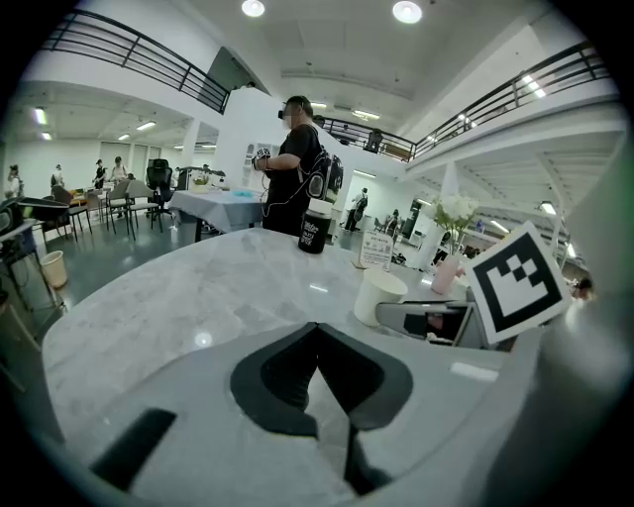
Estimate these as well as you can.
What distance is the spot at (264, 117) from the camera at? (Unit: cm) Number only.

271.6

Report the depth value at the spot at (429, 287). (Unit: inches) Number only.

16.2

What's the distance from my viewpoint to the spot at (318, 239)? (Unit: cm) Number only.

42.8

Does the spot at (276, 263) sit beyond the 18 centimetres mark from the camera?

Yes

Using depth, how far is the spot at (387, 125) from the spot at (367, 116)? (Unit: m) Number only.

0.819

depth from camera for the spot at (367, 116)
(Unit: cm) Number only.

419.6

